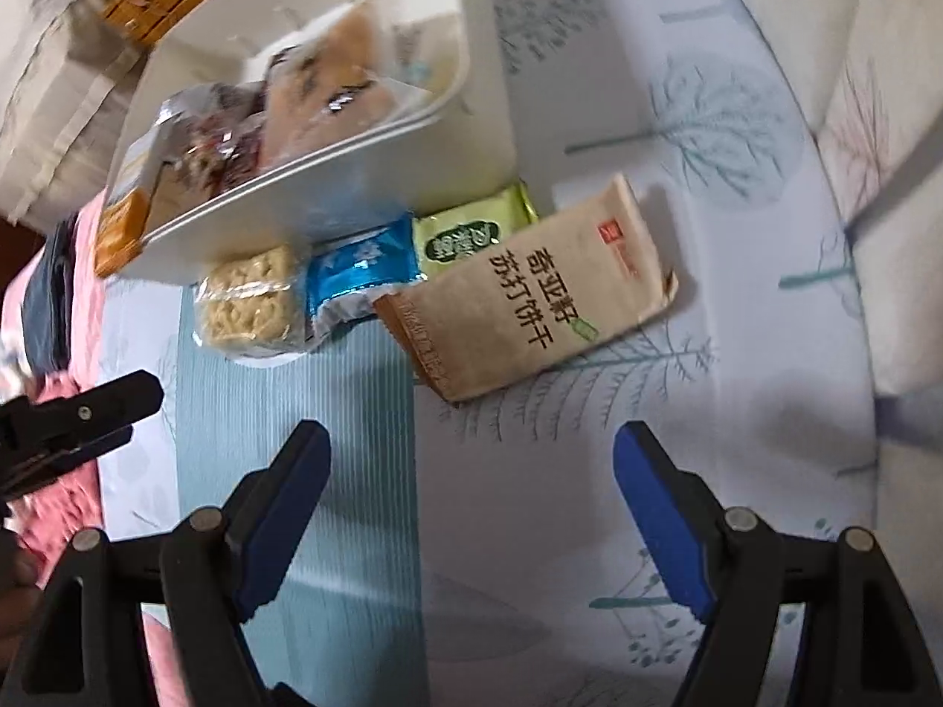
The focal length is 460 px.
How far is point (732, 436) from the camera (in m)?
0.168
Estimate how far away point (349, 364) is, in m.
0.248
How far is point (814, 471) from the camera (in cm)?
14.8
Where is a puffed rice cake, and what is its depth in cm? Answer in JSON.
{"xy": [250, 302], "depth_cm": 25.2}
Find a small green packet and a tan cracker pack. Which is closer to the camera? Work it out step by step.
Small green packet: pixel (470, 232), depth ≈ 21.7 cm
Tan cracker pack: pixel (530, 299), depth ≈ 19.4 cm
Comparison: 19.4 < 21.7
Answer: tan cracker pack
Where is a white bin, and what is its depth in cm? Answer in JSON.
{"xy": [470, 39], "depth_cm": 15.7}
